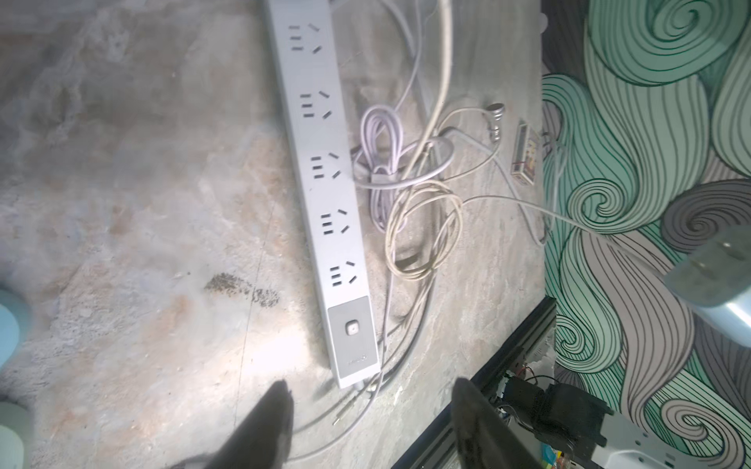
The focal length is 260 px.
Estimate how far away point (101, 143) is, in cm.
15.6
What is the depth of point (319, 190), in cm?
20.9
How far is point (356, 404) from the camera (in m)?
0.292
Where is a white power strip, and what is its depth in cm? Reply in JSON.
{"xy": [298, 22], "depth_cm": 19.0}
